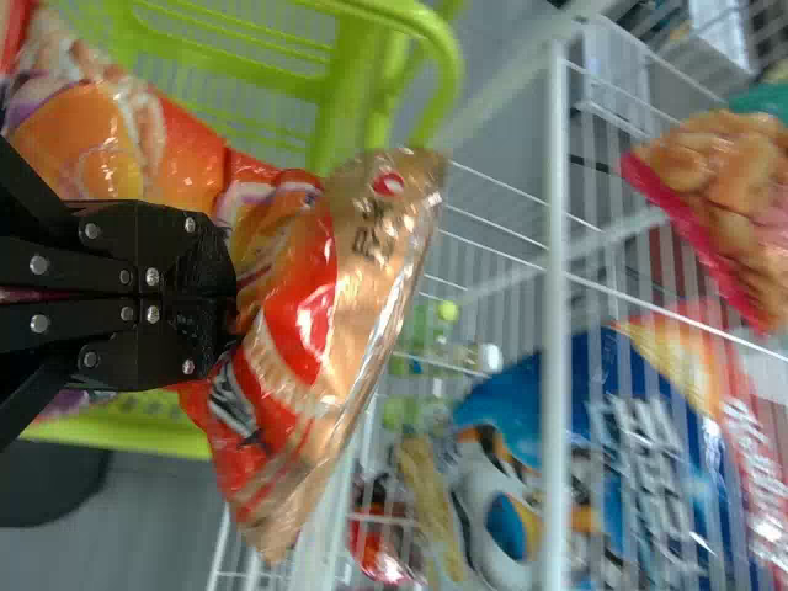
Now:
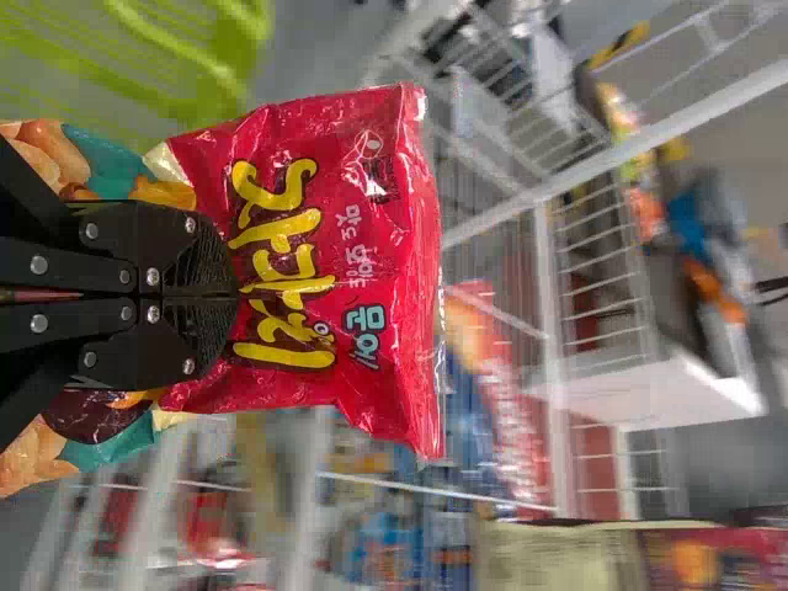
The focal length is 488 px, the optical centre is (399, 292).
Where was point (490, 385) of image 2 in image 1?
[736, 434]
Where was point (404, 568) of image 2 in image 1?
out of view
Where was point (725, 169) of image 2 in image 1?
out of view
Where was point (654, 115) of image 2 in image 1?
out of view
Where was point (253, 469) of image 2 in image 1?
[429, 504]
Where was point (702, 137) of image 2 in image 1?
out of view
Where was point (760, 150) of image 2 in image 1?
out of view
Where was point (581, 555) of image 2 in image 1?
out of view
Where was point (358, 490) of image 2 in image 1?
hidden
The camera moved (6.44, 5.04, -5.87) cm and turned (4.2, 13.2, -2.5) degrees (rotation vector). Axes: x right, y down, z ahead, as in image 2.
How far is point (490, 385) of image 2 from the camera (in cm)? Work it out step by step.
Match in image 1: (736, 434)
Lens distortion: small
Corrected for the turn = (736, 434) rotated by (-4.2, -13.2, 2.5) degrees = (590, 466)
Parallax in x = 590 − 490 = 100 px
Pixels from centre = 590 − 399 = 191 px
Depth = (focal length × move right − pixels from centre × move ahead) / parallax = (488 × 6.44 − 191 × (-5.87)) / 100 = (3142.72 − (-1121.17)) / 100 = 4263.89 / 100 = 42.6 cm
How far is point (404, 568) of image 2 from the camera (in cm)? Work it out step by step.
Match in image 1: out of view, so can't triangulate
Estimated depth ≈ 40.4 cm
